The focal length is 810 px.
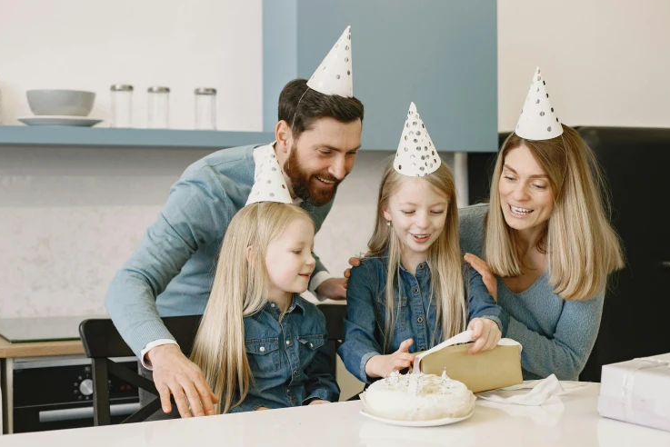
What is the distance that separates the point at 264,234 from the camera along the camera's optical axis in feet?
5.35

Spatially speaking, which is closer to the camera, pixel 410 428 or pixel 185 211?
pixel 410 428

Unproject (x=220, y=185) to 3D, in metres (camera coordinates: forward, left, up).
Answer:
(1.78, 0.25, 0.08)

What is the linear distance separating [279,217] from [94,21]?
1.24m

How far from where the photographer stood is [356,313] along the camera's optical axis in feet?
5.50

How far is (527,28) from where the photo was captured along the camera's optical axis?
3.09 m

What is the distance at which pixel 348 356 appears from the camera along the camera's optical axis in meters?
1.59

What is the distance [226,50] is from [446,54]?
0.72 m

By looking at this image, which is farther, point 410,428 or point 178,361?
point 178,361

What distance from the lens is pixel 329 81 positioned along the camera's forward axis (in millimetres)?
1827

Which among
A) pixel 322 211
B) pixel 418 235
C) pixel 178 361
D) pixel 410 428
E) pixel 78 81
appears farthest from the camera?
pixel 78 81

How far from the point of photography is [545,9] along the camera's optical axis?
3.12 m

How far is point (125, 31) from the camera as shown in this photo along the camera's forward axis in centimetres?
255

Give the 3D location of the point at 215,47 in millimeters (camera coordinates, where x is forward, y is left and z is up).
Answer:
(2653, 390, 577)

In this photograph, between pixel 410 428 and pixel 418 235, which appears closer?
pixel 410 428

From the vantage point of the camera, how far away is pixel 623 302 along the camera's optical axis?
8.27ft

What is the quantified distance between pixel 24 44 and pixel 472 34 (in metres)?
1.38

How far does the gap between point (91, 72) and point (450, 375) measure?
1683 millimetres

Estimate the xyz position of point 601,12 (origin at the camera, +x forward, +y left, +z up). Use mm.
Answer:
(3225, -1063, 844)

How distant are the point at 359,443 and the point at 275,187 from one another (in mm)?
711

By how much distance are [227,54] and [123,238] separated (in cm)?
69

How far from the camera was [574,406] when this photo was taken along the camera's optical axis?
4.18 feet

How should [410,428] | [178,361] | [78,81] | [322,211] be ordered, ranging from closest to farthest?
[410,428]
[178,361]
[322,211]
[78,81]
